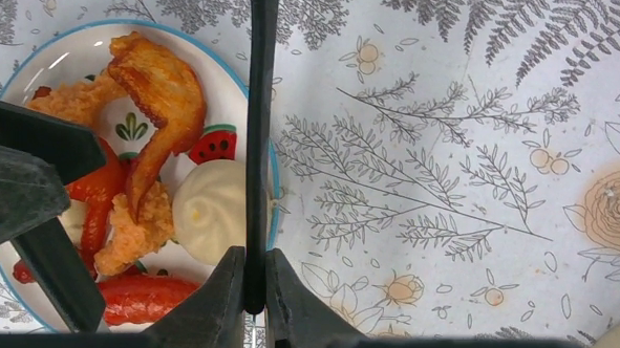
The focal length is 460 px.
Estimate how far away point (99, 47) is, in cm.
27.7
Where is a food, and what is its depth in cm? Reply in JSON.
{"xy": [141, 235], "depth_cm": 24.4}
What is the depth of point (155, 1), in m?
0.28
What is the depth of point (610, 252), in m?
0.23
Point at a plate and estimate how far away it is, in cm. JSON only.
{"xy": [72, 57], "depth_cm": 28.2}
